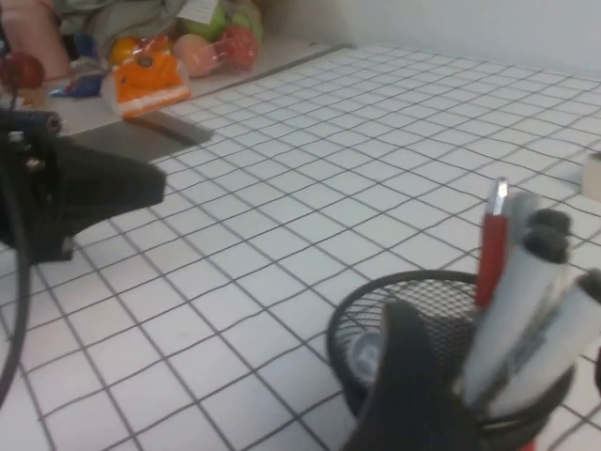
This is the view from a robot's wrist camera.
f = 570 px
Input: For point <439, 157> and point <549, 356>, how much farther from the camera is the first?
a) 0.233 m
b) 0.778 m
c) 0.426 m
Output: c
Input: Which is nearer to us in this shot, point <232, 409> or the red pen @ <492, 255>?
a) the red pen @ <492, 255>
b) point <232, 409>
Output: a
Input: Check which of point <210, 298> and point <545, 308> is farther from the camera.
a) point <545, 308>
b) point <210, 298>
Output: b
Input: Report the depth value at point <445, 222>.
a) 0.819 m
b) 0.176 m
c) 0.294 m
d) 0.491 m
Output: d
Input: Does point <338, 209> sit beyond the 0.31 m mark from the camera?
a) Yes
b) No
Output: a
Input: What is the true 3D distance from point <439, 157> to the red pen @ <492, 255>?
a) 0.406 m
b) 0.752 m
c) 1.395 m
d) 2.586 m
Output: a
